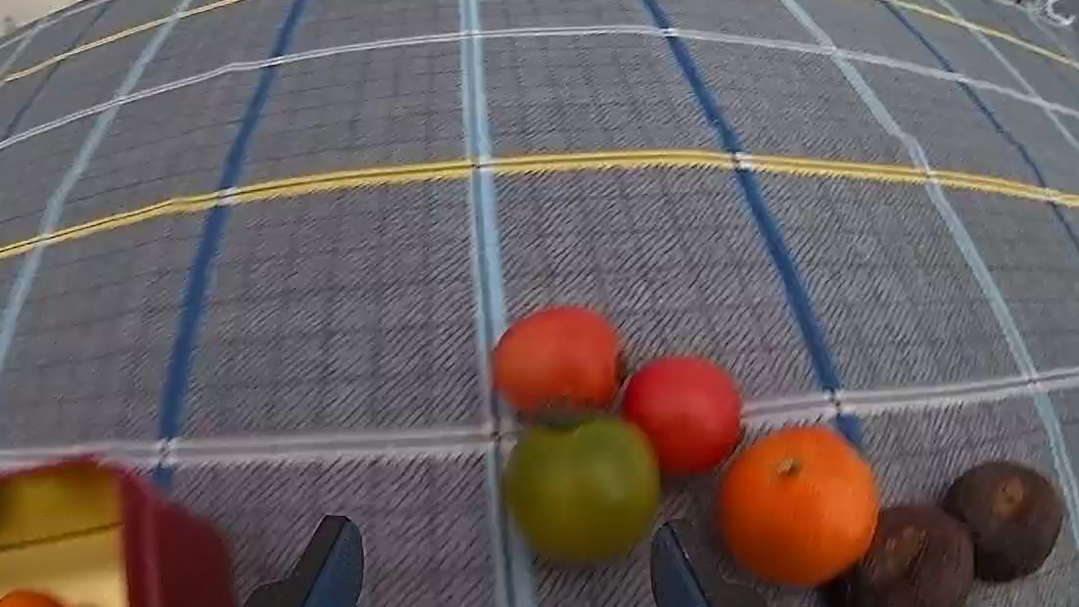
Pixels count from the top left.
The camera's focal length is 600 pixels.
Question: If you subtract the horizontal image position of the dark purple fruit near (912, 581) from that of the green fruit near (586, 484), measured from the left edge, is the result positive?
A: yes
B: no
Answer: B

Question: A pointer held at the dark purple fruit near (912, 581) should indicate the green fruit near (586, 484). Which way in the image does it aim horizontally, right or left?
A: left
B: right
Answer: A

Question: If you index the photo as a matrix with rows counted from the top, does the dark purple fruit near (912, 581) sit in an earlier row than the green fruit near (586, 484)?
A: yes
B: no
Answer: B

